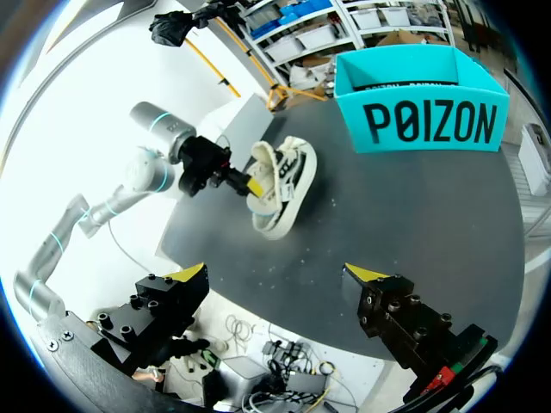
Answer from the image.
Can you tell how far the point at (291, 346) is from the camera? 73.5 centimeters
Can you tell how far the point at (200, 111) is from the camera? 165.3 centimeters
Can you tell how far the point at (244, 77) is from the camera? 186.7 centimeters
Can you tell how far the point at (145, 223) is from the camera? 134.7 centimeters
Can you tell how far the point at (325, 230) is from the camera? 33.9 centimeters
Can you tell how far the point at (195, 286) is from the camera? 8.8 centimeters
